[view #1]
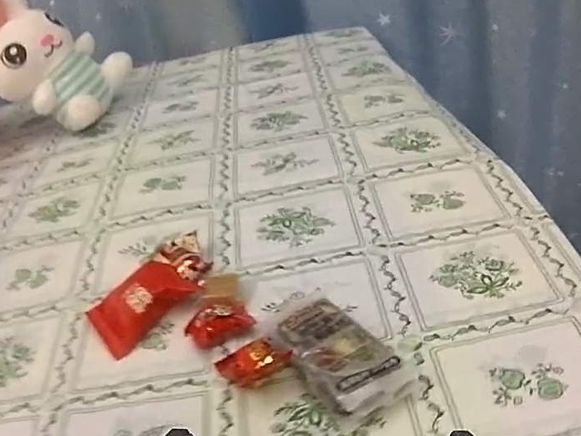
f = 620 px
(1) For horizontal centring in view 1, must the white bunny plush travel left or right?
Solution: Right
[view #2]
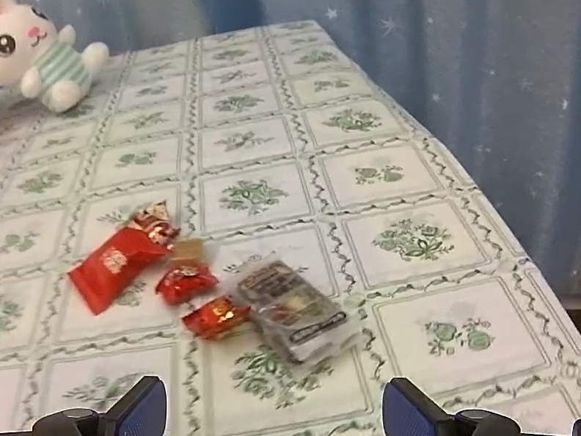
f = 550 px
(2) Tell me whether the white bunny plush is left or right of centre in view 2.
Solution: Left
